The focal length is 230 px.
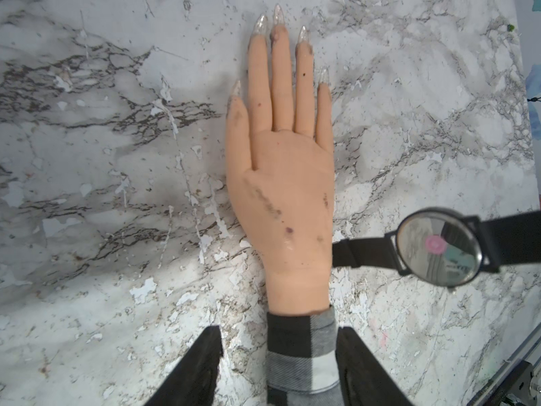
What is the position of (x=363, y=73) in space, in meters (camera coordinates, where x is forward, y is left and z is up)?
(0.240, -0.098, 0.128)

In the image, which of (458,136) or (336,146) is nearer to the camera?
(336,146)

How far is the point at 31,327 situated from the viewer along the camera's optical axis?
0.13m

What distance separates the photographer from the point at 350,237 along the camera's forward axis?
0.736 ft

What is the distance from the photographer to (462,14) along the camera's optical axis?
1.065 ft

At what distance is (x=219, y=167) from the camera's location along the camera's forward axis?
17.4 centimetres

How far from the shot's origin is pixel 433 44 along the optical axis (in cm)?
29.3

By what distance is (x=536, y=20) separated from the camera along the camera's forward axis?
42.0 centimetres

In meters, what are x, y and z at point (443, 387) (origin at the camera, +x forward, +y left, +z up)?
(0.279, -0.221, -0.221)

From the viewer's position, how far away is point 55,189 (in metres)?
0.14

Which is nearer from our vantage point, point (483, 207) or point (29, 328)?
point (29, 328)

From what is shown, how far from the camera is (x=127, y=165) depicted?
15.1 centimetres

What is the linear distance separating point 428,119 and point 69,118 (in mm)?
354

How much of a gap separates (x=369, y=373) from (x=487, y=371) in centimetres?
43.7

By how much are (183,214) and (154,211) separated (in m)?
0.02

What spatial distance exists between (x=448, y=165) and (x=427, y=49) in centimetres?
14.2

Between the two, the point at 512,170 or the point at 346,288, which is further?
the point at 512,170
